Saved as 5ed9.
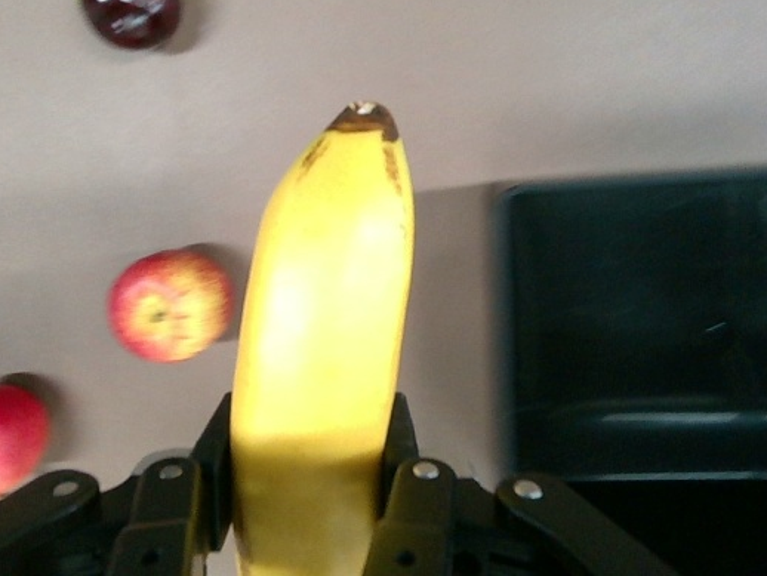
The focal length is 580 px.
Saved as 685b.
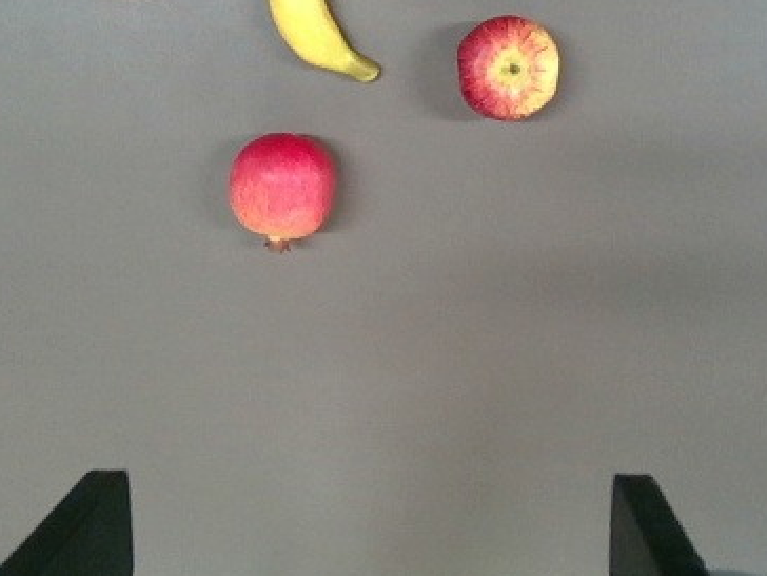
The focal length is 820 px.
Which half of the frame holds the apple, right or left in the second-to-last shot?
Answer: left
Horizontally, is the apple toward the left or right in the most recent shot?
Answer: right
